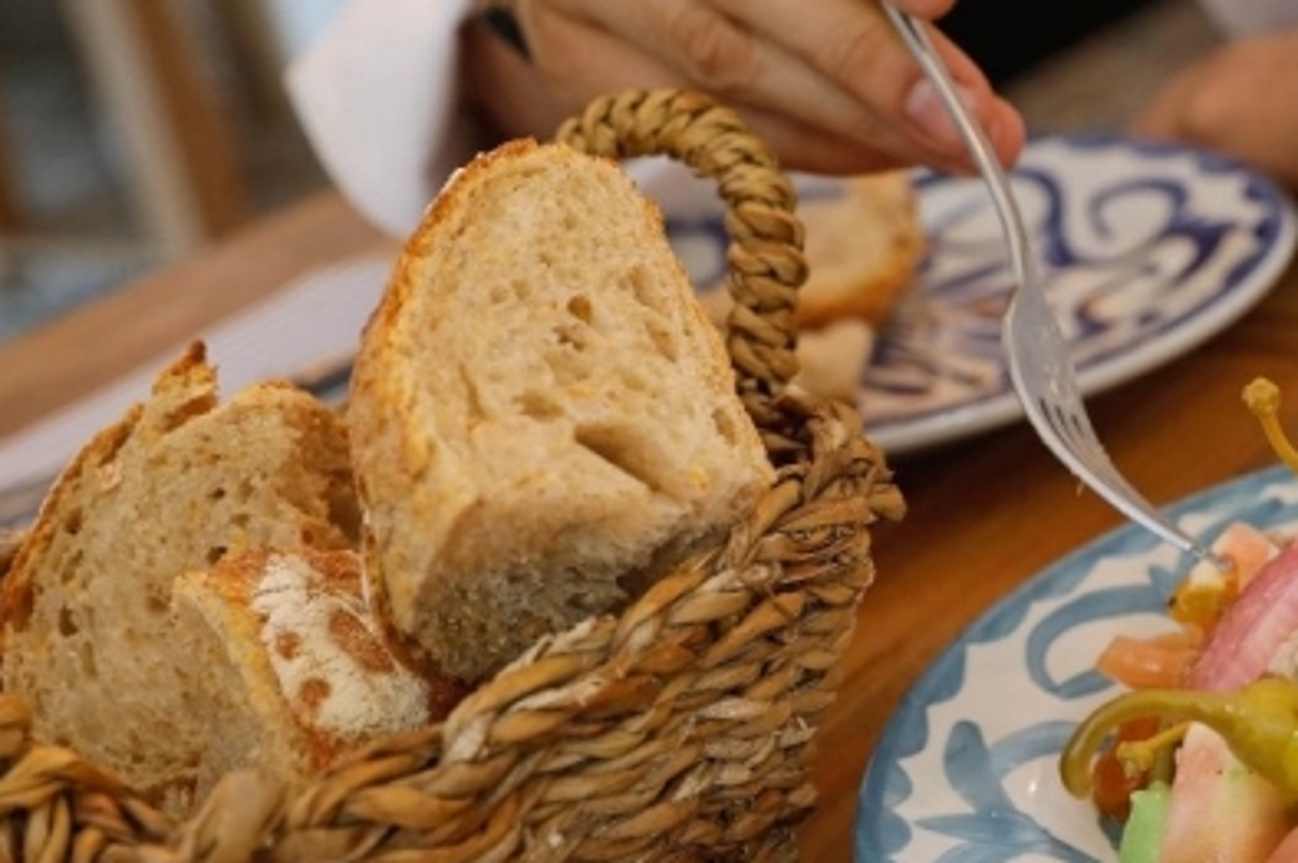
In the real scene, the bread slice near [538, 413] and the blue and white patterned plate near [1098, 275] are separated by 36.7 centimeters, point to point.
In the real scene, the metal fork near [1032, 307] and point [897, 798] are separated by 14.5 centimeters, point to point.
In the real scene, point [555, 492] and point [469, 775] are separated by 5.6 centimeters, point to point.
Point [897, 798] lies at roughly 64.3 centimeters from the camera.
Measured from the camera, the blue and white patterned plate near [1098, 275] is 95.1 centimeters away.
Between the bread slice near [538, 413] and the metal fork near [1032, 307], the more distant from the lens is the metal fork.
